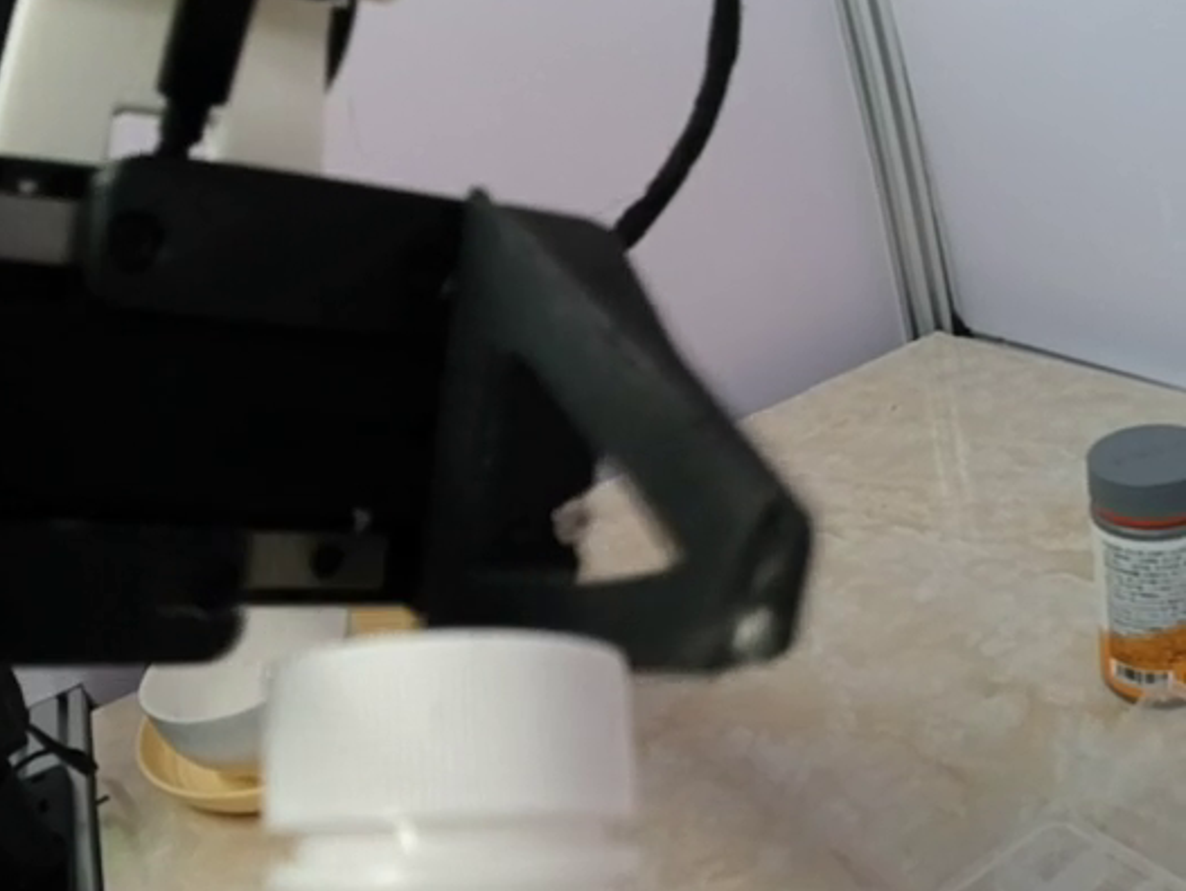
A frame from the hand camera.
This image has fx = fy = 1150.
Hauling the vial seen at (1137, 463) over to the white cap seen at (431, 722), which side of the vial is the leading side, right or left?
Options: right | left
left
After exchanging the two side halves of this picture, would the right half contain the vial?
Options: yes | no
no
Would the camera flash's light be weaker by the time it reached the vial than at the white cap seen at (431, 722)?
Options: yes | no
yes
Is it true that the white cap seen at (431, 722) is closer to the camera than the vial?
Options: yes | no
yes
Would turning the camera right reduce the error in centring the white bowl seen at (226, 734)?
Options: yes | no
no
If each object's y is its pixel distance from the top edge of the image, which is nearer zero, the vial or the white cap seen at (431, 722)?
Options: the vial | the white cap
the vial
